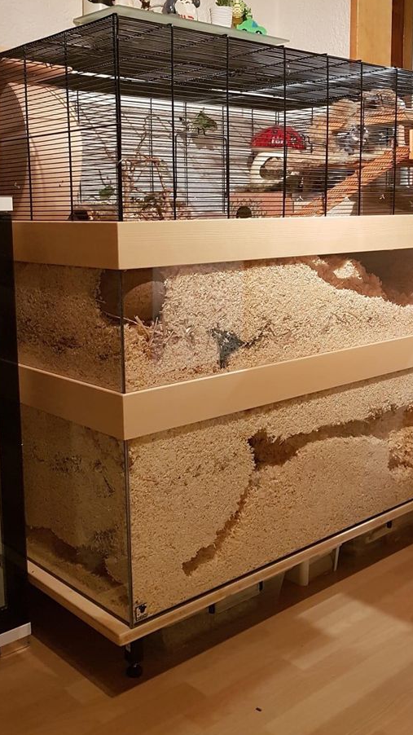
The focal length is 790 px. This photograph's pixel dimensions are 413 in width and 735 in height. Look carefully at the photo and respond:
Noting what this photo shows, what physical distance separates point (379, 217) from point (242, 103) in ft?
1.52

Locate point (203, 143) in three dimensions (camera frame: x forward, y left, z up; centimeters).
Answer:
(184, 1, 53)

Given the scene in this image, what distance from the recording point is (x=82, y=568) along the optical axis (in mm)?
1644

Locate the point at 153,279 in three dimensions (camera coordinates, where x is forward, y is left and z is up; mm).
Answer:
(1433, 97, 162)

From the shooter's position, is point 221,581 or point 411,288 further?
point 411,288

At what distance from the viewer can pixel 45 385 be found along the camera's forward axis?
1635 mm

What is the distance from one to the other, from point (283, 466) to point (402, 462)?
481 mm

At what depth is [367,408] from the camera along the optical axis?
1.93 metres

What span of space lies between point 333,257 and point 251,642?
87 cm

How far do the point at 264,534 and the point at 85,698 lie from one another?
48 cm

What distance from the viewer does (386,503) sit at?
2.05 m

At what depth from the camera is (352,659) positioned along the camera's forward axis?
65.7 inches

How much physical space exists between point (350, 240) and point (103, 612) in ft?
3.14

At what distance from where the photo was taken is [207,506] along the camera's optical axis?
160cm

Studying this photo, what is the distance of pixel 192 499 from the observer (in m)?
1.57

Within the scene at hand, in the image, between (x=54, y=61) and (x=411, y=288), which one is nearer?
(x=54, y=61)

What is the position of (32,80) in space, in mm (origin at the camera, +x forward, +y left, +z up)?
(1642, 370, 608)

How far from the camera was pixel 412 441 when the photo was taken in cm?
209

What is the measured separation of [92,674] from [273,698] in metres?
0.37

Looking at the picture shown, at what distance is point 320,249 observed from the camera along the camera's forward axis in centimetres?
172
